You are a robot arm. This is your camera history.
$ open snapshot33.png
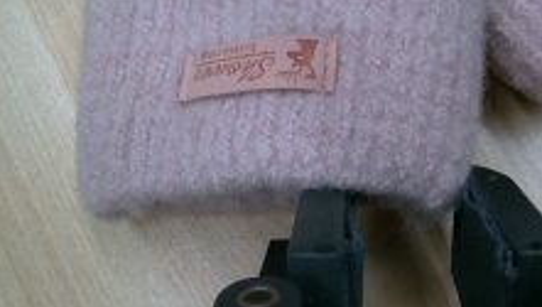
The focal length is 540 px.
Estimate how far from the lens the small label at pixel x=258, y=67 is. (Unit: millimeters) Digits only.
104
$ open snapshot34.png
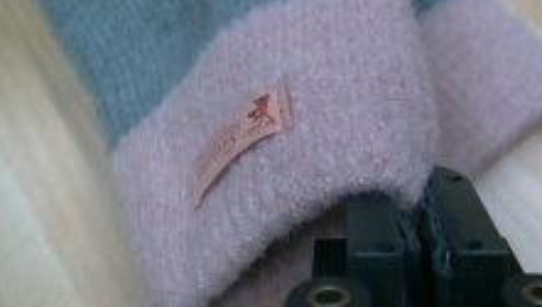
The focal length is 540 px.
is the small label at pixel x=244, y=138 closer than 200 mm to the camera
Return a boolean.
True
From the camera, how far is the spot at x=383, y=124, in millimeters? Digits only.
99
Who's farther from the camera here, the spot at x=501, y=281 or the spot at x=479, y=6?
spot at x=479, y=6
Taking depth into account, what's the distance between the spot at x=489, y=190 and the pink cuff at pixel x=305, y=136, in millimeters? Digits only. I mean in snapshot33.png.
35
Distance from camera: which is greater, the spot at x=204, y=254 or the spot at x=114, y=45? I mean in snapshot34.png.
spot at x=114, y=45
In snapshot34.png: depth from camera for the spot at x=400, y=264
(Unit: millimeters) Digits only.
74
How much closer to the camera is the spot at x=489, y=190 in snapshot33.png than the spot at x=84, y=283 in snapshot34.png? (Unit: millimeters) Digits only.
83
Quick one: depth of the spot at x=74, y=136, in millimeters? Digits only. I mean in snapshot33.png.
128
